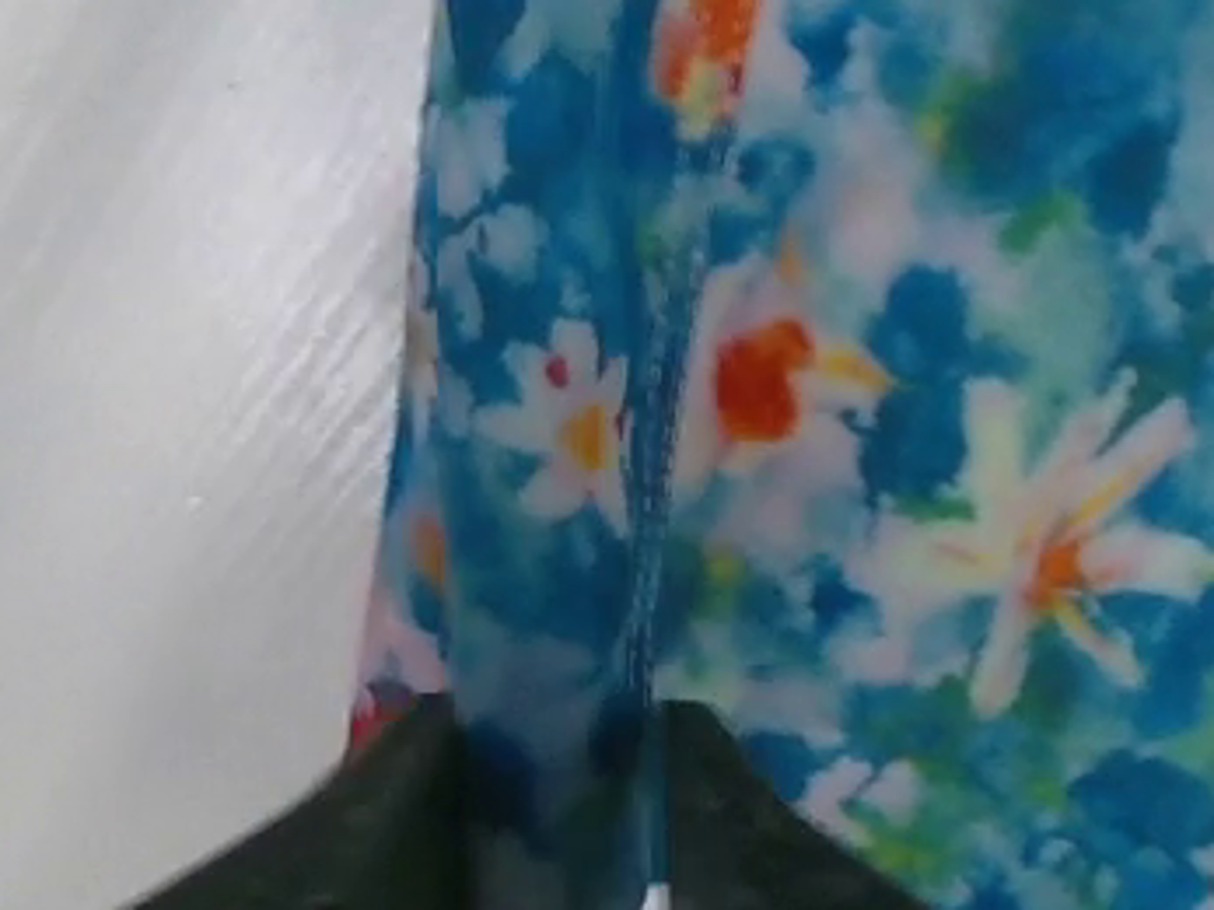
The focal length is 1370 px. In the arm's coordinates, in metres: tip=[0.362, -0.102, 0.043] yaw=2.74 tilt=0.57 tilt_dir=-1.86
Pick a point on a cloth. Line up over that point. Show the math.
Cloth: pixel (1068, 271)
Going straight down, the gripper lands at: (561, 721)
Gap right in the picture ≈ 0.051 m
Gap up in the picture ≈ 0.048 m
Picture right, in the arm's axes = (cos(yaw), sin(yaw)) = (cos(2.74), sin(2.74)) = (-0.920, 0.391)
Picture up, in the arm's axes = (-sin(yaw), cos(yaw)) = (-0.391, -0.920)
Move = gap right × picture right + gap up × picture up = 0.051 × (-0.920, 0.391) + 0.048 × (-0.391, -0.920) = (-0.066, -0.024) m
New position = tip + move = (0.362, -0.102) + (-0.066, -0.024) = (0.296, -0.126) m
Length of the move = √((-0.066)² + (-0.024)²) = 0.070 m
Lined up before moving (within 0.02 m)? 0.070 ≥ 0.02, so no
